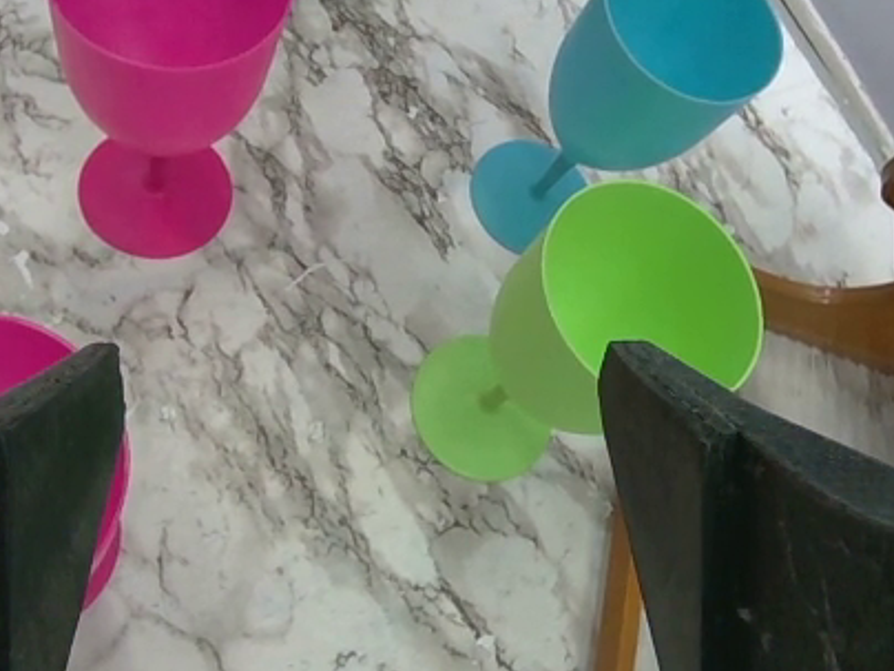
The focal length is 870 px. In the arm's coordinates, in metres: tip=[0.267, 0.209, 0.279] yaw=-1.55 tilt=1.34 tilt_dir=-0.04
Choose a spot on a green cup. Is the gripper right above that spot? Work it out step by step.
Green cup: pixel (631, 262)
Spot straight below the gripper: (211, 551)
Error right in the picture ~ 0.141 m
Error up in the picture ~ 0.096 m
Picture right, in the arm's axes = (cos(yaw), sin(yaw)) = (cos(-1.55), sin(-1.55)) = (0.021, -1.000)
Picture up, in the arm's axes = (-sin(yaw), cos(yaw)) = (1.000, 0.021)
Move = error right * picture right + error up * picture up = 0.141 * (0.021, -1.000) + 0.096 * (1.000, 0.021) = (0.099, -0.139) m
Goal = tip + move = (0.267, 0.209) + (0.099, -0.139) = (0.366, 0.070) m
Distance to move = sqrt(0.099**2 + (-0.139)**2) = 0.171 m
Lined up (within 0.02 m)? 0.171 >= 0.02, so no
